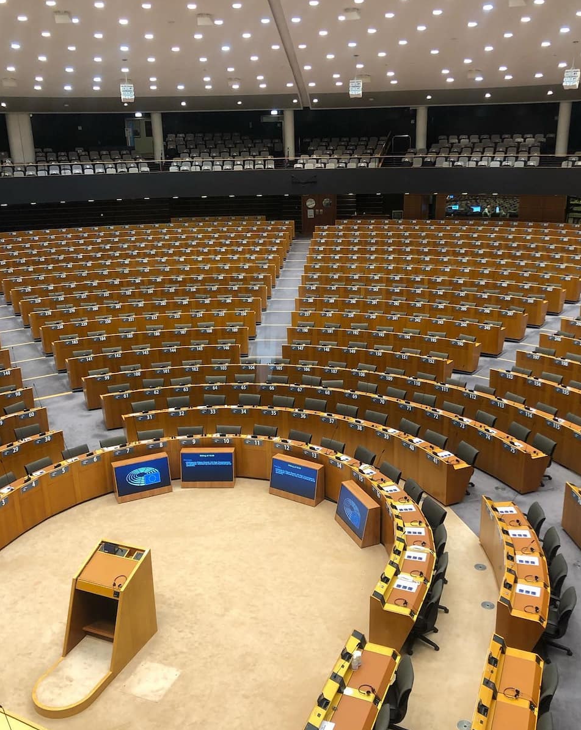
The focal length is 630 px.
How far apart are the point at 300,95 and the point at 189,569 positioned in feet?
59.5

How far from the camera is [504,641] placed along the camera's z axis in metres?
5.75

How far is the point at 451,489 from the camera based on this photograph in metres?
8.84

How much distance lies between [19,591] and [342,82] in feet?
56.5

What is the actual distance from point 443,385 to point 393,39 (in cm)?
884

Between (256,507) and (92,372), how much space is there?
553 centimetres

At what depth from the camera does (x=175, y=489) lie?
9978mm

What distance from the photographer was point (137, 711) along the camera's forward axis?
19.0 feet

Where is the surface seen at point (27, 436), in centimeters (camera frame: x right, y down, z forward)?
(-447, 122, 1067)

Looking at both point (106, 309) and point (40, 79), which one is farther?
point (40, 79)

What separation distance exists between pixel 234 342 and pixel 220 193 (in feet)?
31.0

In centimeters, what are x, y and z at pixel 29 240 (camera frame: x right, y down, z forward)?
(-861, -412, 2072)

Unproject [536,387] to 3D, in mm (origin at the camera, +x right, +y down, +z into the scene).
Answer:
(4251, 396, 10865)

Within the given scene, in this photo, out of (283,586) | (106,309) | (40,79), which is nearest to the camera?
(283,586)

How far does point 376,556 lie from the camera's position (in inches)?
315

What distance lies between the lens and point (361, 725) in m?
4.60

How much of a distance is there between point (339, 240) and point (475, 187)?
195 inches

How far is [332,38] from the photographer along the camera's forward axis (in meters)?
14.6

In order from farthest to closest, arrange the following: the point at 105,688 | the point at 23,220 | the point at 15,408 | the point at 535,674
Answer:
the point at 23,220
the point at 15,408
the point at 105,688
the point at 535,674

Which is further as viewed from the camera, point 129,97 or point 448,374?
point 129,97

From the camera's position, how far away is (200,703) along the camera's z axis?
5.86 meters

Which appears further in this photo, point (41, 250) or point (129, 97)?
point (41, 250)

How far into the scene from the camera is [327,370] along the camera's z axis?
12.6m
